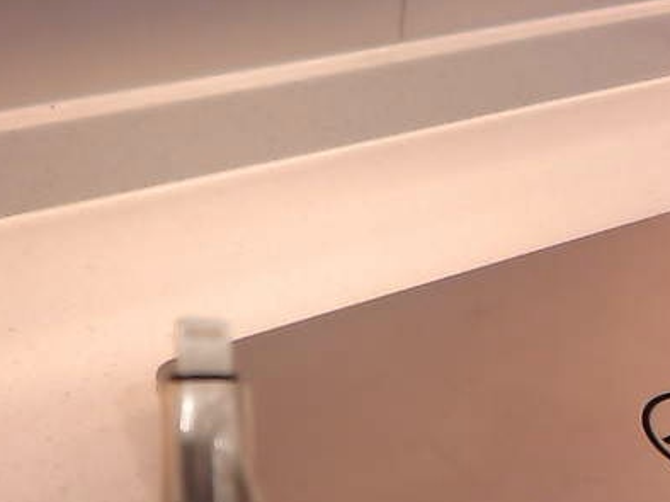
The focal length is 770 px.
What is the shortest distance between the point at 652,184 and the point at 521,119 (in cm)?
10.2

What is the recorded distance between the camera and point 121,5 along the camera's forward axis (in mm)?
392

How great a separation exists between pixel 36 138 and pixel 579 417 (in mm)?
291

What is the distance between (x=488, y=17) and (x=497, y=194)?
0.427 feet

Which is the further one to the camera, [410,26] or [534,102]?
[534,102]

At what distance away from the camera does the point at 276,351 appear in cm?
29.4

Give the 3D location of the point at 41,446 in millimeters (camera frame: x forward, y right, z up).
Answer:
(278, -109, -73)

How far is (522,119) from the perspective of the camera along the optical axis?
1.710ft

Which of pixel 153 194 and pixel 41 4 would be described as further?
pixel 153 194

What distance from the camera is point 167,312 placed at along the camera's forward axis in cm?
34.5

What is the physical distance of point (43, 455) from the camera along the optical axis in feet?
0.899

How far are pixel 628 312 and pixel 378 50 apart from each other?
23.0cm

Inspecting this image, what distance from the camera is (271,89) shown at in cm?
44.0

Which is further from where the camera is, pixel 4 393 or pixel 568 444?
pixel 4 393

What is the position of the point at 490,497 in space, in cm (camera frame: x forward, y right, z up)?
(24.0, 4.9, -7.7)

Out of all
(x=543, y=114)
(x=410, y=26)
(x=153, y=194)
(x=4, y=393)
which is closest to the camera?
(x=4, y=393)

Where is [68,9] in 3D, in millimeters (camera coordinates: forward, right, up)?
(381, -130, 117)

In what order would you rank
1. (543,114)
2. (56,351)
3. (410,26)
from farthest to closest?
(543,114) → (410,26) → (56,351)

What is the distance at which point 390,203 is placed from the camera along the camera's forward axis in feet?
1.409

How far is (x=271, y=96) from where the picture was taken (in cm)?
44.2

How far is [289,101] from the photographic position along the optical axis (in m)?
0.450

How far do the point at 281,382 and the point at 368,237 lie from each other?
13.8 cm

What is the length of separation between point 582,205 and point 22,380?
0.300 m
